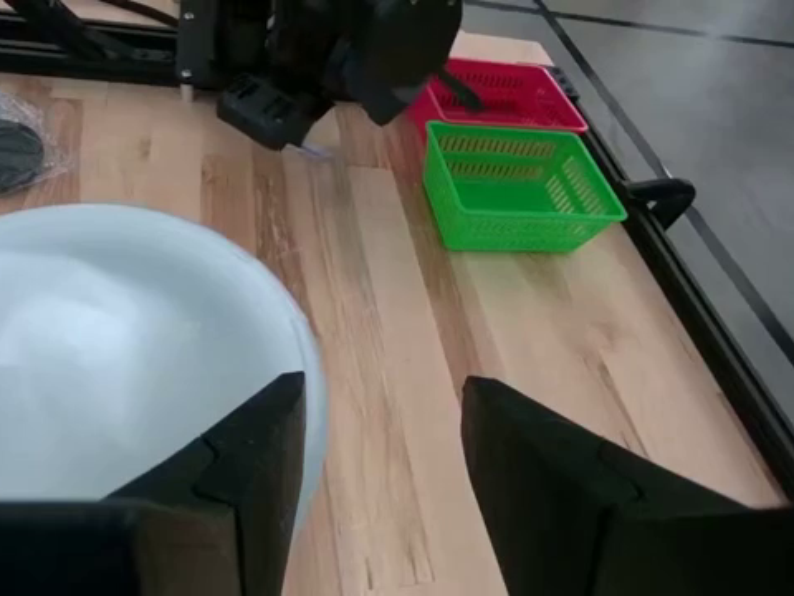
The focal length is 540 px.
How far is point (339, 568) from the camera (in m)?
0.293
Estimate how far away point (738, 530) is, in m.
0.042
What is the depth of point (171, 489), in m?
0.061
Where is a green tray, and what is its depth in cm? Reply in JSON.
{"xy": [521, 197], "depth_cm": 52.3}
